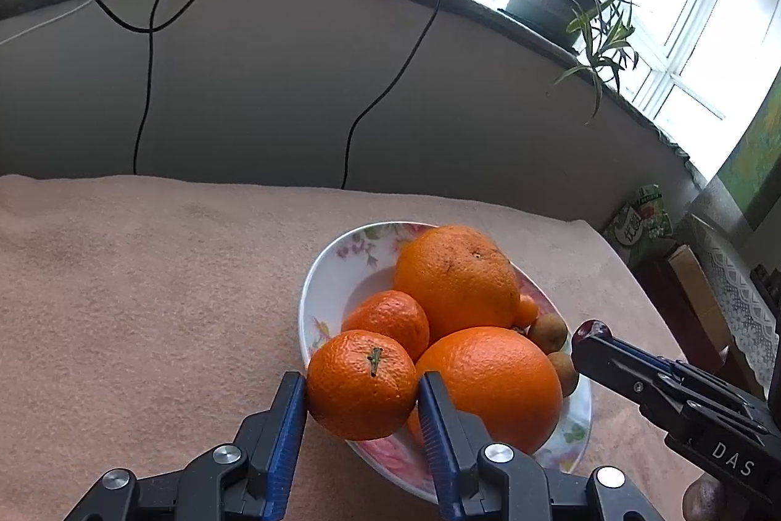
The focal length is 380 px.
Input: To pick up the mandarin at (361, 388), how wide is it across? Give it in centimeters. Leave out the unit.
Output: 3
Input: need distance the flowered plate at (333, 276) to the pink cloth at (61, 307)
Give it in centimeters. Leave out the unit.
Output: 15
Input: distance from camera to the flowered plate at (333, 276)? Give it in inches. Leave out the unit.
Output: 8
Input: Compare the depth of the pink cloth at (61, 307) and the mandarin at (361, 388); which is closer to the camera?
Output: mandarin
